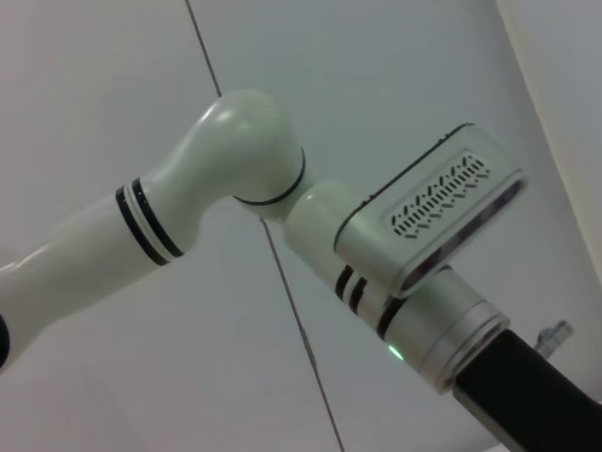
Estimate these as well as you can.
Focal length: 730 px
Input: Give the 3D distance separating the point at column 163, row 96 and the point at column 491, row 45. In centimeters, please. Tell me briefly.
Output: That's roughly 40.7 centimeters.
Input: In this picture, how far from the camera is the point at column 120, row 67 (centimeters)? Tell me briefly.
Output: About 81.0 centimeters from the camera.
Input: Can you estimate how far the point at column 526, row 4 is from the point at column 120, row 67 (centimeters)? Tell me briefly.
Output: Somewhere around 47.7 centimeters.
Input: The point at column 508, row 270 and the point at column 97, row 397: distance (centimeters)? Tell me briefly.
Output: Somewhere around 50.0 centimeters.
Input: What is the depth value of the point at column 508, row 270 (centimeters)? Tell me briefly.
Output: I'd say 90.3 centimeters.
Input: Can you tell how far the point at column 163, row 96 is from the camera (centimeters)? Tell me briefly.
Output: Close to 81.9 centimeters.
